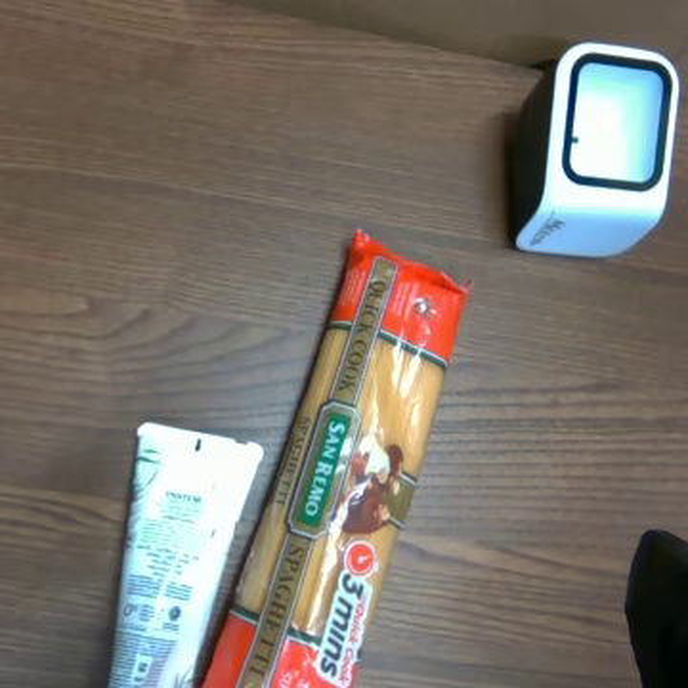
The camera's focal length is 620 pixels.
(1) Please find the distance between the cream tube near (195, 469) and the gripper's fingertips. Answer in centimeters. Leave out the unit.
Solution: 28.3
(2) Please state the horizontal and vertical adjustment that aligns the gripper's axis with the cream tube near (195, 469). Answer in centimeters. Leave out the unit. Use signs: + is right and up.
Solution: [-5.9, -15.6]
